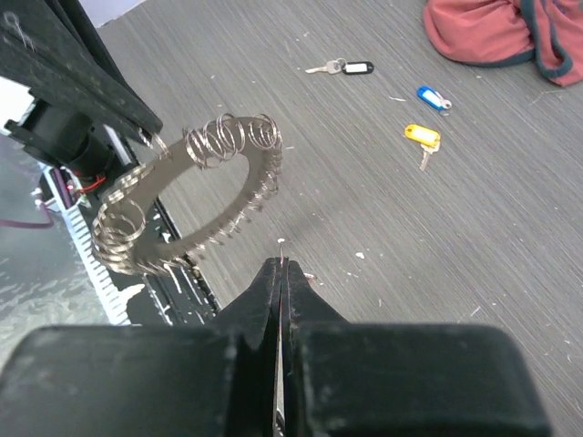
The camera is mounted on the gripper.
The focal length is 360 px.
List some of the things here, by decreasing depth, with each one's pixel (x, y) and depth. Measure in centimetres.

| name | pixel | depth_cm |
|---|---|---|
| key with black tag | [360, 67] | 54.1 |
| key with blue tag | [431, 96] | 51.4 |
| key with yellow tag | [429, 139] | 49.4 |
| red fabric bag | [482, 33] | 49.1 |

